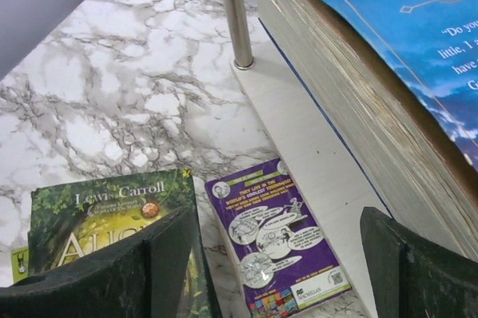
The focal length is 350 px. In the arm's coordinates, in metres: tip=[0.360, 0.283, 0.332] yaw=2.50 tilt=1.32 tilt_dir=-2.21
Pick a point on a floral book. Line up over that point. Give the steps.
Floral book: pixel (92, 212)
Where the gripper would land: (285, 289)
Offset right in the picture ≈ -0.185 m
Offset up in the picture ≈ 0.060 m
Picture right, in the arm's axes = (cos(yaw), sin(yaw)) = (cos(2.50), sin(2.50)) = (-0.801, 0.598)
Picture up, in the arm's axes = (-sin(yaw), cos(yaw)) = (-0.598, -0.801)
Move = offset right · picture right + offset up · picture up = -0.185 · (-0.801, 0.598) + 0.060 · (-0.598, -0.801) = (0.112, -0.159) m
Target = tip + move = (0.360, 0.283) + (0.112, -0.159) = (0.472, 0.124) m
Length of the move = √(0.112² + (-0.159)²) = 0.194 m
Lined up already (within 0.02 m)? 0.194 ≥ 0.02, so no
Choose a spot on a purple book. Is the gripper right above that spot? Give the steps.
Purple book: pixel (289, 271)
Where the gripper would land: (285, 289)
Offset right in the picture ≈ 0.005 m
Offset up in the picture ≈ 0.021 m
Picture right, in the arm's axes = (cos(yaw), sin(yaw)) = (cos(2.50), sin(2.50)) = (-0.801, 0.598)
Picture up, in the arm's axes = (-sin(yaw), cos(yaw)) = (-0.598, -0.801)
Move = offset right · picture right + offset up · picture up = 0.005 · (-0.801, 0.598) + 0.021 · (-0.598, -0.801) = (-0.017, -0.014) m
Target = tip + move = (0.360, 0.283) + (-0.017, -0.014) = (0.343, 0.269) m
Length of the move = √((-0.017)² + (-0.014)²) = 0.022 m
Lined up (within 0.02 m)? 0.022 ≥ 0.02, so no
